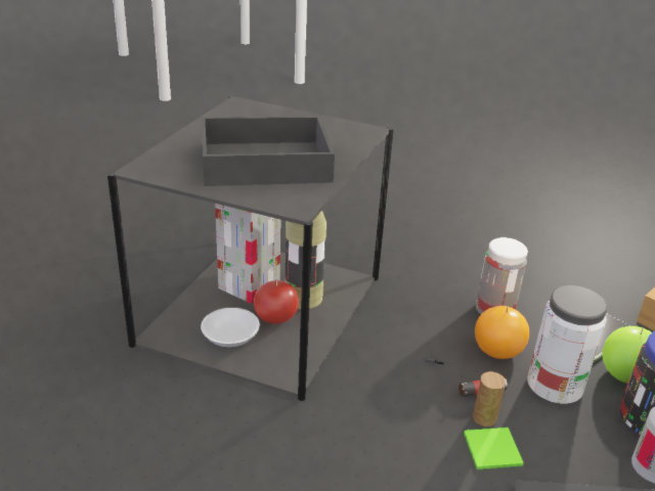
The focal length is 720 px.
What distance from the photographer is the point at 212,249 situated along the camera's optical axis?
126.8 cm

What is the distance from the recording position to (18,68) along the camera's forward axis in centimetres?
198.6

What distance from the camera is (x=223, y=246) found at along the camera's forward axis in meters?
1.11

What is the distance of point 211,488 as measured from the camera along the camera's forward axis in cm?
83.8

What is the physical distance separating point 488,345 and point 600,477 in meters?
0.23

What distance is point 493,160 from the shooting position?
1644 millimetres

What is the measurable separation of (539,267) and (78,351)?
0.77m

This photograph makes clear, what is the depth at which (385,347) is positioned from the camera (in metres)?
1.06

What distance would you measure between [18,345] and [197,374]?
260 millimetres

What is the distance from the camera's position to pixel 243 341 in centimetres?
101.9

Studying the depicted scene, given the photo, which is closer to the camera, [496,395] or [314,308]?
[496,395]

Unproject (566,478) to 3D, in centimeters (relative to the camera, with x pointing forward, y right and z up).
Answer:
(86.9, 29.1, -28.4)

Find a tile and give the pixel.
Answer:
[492, 448]

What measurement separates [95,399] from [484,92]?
1454 millimetres

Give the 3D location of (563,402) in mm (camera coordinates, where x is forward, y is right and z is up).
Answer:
(969, 321, -214)

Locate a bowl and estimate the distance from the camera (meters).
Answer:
(229, 326), 1.074 meters

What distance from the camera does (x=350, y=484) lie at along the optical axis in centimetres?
85.0
